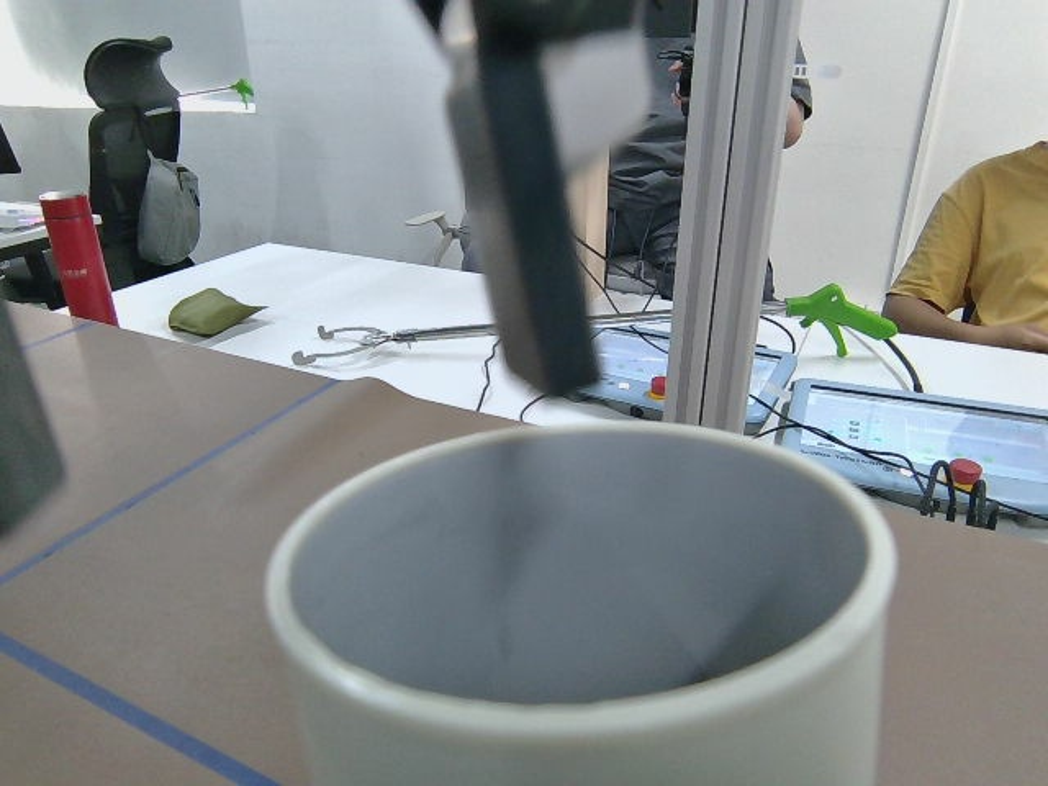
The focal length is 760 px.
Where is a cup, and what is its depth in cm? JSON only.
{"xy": [601, 605], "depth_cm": 15.2}
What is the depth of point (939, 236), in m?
1.434
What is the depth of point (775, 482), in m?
0.136
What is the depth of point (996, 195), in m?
1.367
